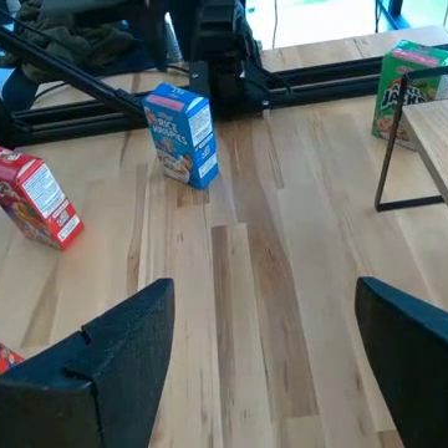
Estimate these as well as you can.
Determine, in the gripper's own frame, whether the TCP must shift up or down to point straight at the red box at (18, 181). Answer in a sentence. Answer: Move the gripper down.
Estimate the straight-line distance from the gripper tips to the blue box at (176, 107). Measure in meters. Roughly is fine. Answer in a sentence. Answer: The gap is 0.39 m.
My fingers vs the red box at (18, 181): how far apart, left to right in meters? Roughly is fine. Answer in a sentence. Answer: My estimate is 0.24 m left.
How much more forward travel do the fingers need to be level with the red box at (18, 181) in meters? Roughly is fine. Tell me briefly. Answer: About 0.31 m.
